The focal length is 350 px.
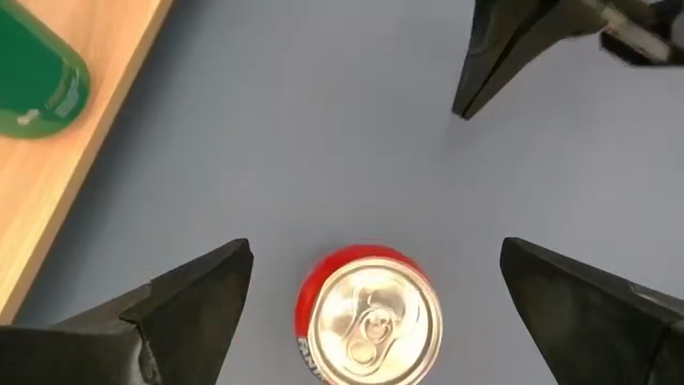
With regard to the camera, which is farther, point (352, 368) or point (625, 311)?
point (352, 368)

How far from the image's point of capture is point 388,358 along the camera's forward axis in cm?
14.5

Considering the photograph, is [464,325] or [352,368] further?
[464,325]

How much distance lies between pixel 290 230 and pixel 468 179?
0.147 m

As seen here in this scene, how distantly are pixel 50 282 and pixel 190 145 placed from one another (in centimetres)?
12.8

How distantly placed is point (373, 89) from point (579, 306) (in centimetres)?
23.6

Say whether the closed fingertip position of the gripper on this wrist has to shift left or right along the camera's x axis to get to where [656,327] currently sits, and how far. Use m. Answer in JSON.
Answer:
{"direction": "right", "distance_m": 0.043}

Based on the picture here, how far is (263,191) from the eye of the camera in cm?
25.6

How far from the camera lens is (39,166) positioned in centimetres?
19.6

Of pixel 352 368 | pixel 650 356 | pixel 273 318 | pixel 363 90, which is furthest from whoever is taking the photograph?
pixel 363 90

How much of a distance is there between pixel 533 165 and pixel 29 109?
34.0cm

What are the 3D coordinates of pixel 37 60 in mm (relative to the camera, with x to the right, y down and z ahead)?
(-150, -66, 167)

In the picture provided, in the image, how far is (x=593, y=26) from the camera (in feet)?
0.556

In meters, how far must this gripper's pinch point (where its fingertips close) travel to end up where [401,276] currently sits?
0.043

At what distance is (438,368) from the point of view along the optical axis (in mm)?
250

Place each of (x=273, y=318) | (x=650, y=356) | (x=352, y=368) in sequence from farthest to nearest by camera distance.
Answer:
(x=273, y=318)
(x=352, y=368)
(x=650, y=356)

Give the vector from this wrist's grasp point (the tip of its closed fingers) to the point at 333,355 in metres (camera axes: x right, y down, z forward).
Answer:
(-0.015, 0.047, 0.035)

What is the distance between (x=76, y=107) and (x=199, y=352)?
0.637ft

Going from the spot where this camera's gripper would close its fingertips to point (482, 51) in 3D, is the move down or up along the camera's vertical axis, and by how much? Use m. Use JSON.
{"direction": "up", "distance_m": 0.100}

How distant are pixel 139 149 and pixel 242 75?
94mm

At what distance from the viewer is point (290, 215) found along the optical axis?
255mm

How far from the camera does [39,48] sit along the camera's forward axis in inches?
6.58

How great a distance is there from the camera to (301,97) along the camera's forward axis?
0.895ft

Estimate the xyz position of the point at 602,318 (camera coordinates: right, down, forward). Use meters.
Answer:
(0.052, 0.025, 0.070)

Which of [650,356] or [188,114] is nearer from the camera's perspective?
[650,356]

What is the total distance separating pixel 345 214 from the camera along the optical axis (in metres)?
0.261

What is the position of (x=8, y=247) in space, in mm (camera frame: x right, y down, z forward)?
(-183, 28, 186)
